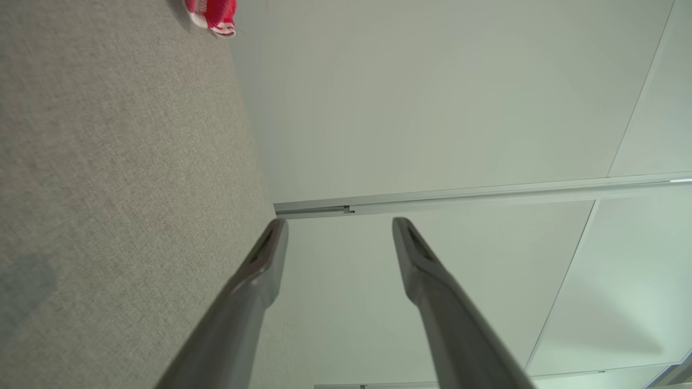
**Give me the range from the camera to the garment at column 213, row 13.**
approximately 9.1 inches

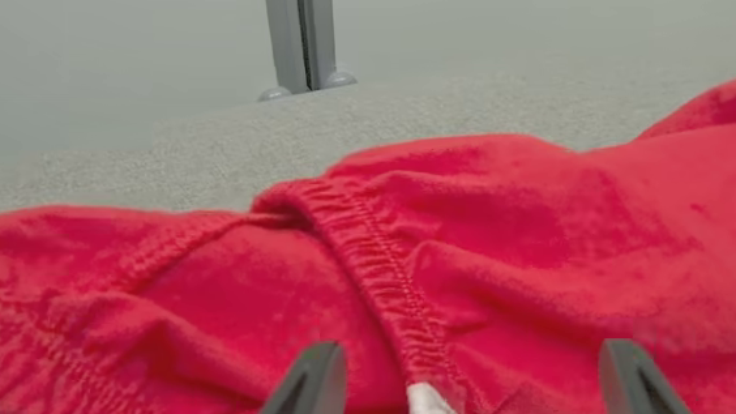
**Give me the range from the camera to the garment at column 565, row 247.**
approximately 6.6 inches

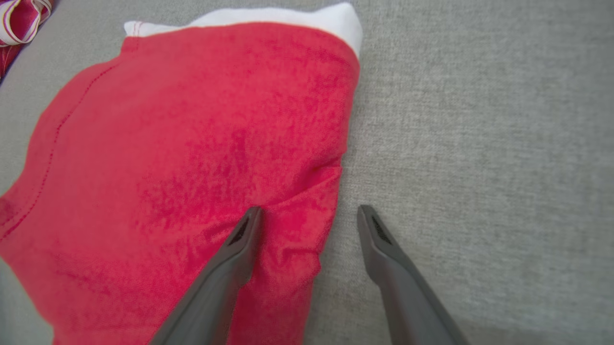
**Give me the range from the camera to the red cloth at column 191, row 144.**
approximately 4.0 inches

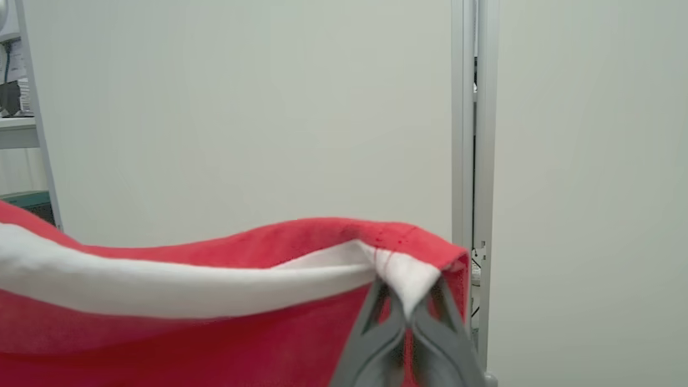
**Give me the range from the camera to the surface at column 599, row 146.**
approximately 23.5 inches

